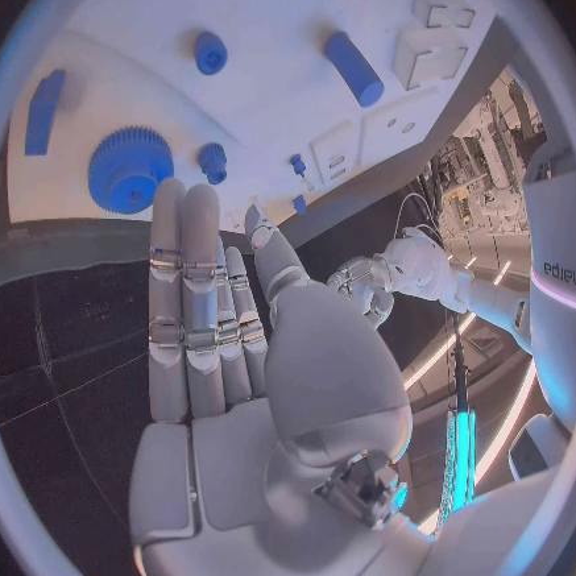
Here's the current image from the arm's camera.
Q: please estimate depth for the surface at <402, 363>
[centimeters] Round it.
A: 117 cm
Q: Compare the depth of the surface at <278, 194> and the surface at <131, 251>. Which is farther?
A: the surface at <278, 194>
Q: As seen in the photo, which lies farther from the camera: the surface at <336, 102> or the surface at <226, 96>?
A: the surface at <336, 102>
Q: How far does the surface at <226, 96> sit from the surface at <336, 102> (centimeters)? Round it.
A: 11 cm
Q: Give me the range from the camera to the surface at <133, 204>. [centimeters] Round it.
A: 9 cm
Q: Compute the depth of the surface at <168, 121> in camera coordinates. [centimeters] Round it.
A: 8 cm
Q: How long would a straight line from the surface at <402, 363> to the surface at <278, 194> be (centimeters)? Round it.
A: 142 cm
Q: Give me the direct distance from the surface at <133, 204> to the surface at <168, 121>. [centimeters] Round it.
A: 5 cm
